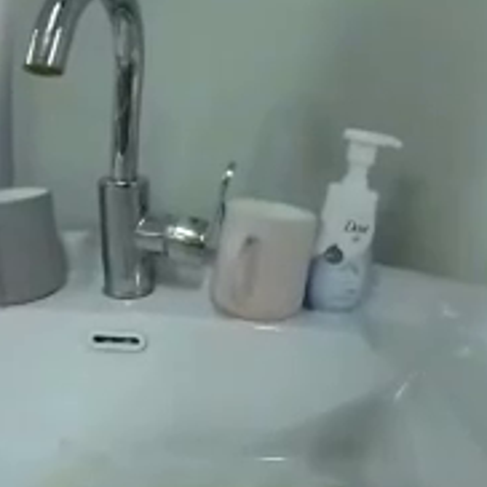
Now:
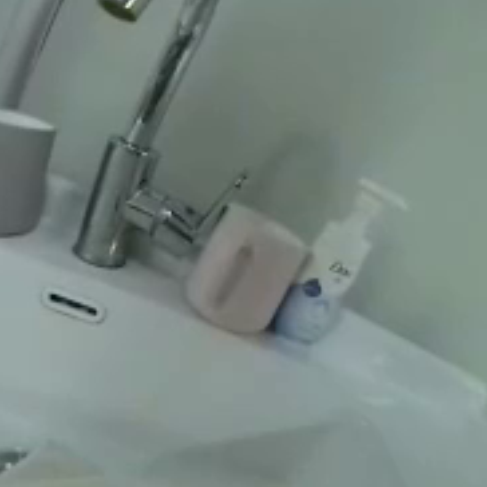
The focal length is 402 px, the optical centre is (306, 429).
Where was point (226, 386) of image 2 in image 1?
[277, 374]
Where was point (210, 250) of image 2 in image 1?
[222, 250]
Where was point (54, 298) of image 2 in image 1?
[98, 339]
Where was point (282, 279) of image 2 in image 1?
[300, 256]
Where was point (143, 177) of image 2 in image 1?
[141, 205]
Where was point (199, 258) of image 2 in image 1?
[216, 261]
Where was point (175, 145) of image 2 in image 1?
[169, 164]
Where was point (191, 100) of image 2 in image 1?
[168, 117]
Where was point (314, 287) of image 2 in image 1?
[335, 253]
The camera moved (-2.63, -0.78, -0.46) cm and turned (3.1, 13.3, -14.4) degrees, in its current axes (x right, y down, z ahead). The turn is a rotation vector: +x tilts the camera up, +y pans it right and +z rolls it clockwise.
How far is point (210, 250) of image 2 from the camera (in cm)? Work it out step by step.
Same point in image 1: (222, 250)
Lens distortion: too large to triangulate
Depth by eye ≈ 31.2 cm
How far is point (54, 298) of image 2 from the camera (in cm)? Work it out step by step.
Same point in image 1: (98, 339)
Lens distortion: too large to triangulate
Depth by eye ≈ 29.4 cm
